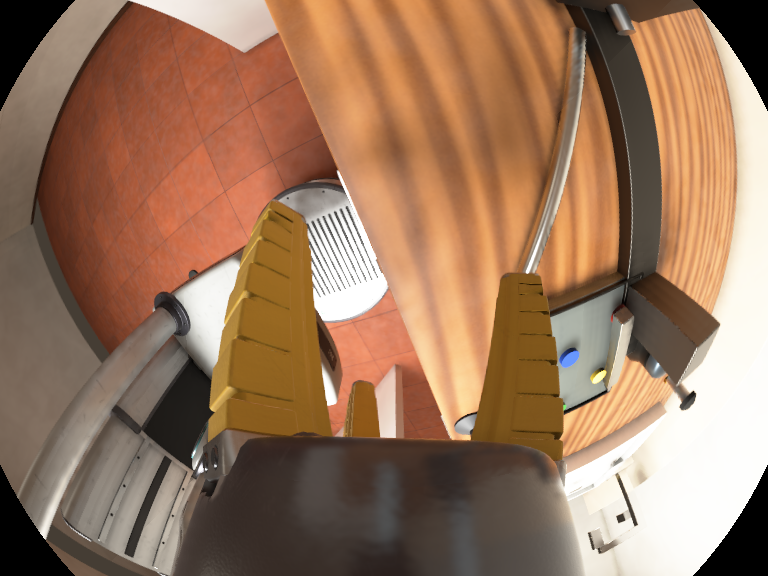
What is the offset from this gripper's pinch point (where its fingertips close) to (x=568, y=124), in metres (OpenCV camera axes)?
(0.134, -0.132, -0.010)

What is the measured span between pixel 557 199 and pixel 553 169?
23 mm

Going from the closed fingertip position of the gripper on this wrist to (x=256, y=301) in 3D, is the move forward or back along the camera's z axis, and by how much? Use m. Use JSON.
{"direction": "back", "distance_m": 0.077}

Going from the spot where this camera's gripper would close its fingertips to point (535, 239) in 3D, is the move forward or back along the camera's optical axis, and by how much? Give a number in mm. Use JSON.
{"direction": "forward", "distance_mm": 37}

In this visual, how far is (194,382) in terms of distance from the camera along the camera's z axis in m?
0.380

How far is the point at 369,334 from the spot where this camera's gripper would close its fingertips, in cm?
126.7

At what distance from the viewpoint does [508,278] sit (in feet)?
0.378

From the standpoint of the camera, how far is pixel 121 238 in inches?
43.19

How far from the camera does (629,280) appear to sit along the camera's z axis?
0.573 ft

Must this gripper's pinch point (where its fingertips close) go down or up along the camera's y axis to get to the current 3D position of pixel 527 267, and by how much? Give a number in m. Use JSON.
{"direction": "up", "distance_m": 0.027}

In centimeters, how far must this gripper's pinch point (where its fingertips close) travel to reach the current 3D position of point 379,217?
7.9

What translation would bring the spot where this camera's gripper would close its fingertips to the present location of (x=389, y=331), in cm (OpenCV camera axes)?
(2.7, 22.4, 122.7)

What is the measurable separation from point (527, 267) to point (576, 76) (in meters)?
0.166

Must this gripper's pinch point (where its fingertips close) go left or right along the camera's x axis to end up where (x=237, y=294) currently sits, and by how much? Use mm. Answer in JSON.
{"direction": "left", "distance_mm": 42}

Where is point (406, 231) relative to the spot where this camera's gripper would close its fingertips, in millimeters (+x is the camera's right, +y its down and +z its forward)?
(14, -53, 52)

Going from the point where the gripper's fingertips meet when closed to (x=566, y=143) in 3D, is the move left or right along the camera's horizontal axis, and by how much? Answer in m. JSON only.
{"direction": "right", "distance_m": 0.132}

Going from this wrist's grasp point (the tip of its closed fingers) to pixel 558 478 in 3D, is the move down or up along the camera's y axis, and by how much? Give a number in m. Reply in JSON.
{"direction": "down", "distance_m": 0.024}

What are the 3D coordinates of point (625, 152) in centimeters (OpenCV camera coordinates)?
(20.5, -11.5, 12.4)

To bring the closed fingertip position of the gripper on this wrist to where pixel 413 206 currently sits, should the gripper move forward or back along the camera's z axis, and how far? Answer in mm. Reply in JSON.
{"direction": "forward", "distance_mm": 43}
